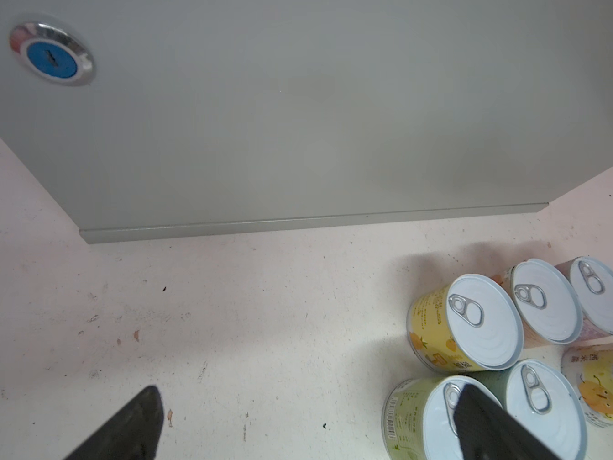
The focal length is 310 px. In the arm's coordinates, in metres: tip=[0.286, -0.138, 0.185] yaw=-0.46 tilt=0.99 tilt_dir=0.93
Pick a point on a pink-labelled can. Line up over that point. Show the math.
Pink-labelled can: at (600, 289)
Where the gripper would land: (247, 409)
Offset right in the image: about 0.340 m
Offset up in the image: about 0.097 m
Image right, in the arm's axes = (cos(yaw), sin(yaw)) = (cos(-0.46), sin(-0.46)) = (0.896, -0.444)
Image up, in the arm's axes = (-sin(yaw), cos(yaw)) = (0.444, 0.896)
Move = offset right * image right + offset up * image up = 0.340 * (0.896, -0.444) + 0.097 * (0.444, 0.896) = (0.348, -0.064) m
Goal = tip + move = (0.286, -0.138) + (0.348, -0.064) = (0.634, -0.202) m
Distance to move = sqrt(0.348^2 + (-0.064)^2) = 0.354 m
Lined up before moving (within 0.02 m)? 0.354 >= 0.02, so no
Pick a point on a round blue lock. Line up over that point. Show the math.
Round blue lock: at (49, 57)
Where the gripper would land: (247, 409)
Offset right in the image: about -0.108 m
Offset up in the image: about 0.117 m
Image right, in the arm's axes = (cos(yaw), sin(yaw)) = (cos(-0.46), sin(-0.46)) = (0.896, -0.444)
Image up, in the arm's axes = (-sin(yaw), cos(yaw)) = (0.444, 0.896)
Move = offset right * image right + offset up * image up = -0.108 * (0.896, -0.444) + 0.117 * (0.444, 0.896) = (-0.045, 0.153) m
Goal = tip + move = (0.286, -0.138) + (-0.045, 0.153) = (0.241, 0.015) m
Distance to move = sqrt((-0.045)^2 + 0.153^2) = 0.159 m
Lined up before moving (within 0.02 m)? 0.159 >= 0.02, so no
